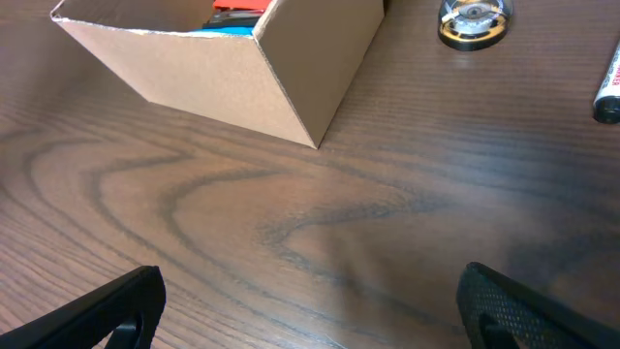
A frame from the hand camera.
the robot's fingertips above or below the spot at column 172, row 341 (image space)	above
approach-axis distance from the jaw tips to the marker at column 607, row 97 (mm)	96
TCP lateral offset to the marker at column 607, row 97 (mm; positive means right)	158
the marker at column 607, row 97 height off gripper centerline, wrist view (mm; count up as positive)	39
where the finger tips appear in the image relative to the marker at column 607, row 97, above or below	below
